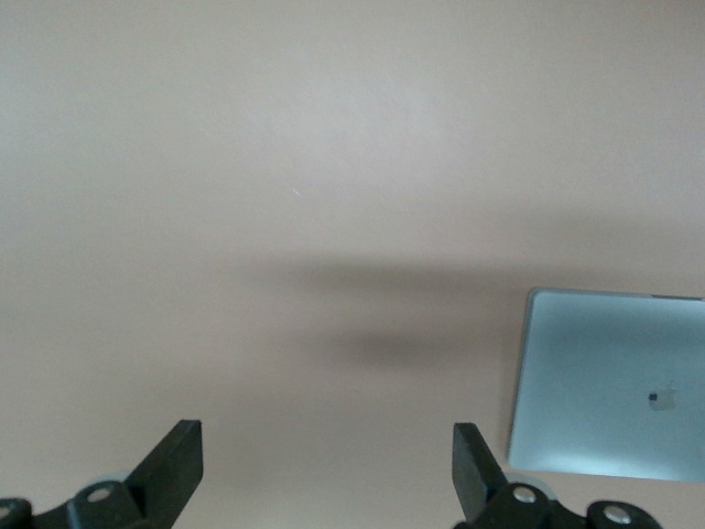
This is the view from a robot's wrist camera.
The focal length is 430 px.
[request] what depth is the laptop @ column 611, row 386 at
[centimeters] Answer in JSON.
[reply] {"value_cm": 45.6}
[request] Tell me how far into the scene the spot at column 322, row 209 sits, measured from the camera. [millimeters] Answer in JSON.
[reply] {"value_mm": 436}
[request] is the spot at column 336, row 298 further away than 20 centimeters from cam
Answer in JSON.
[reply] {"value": true}
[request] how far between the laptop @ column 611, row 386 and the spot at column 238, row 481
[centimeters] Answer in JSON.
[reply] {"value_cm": 43.4}
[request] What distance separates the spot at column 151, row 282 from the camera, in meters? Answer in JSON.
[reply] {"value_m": 0.457}
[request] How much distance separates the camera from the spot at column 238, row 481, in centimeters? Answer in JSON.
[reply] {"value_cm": 50.0}
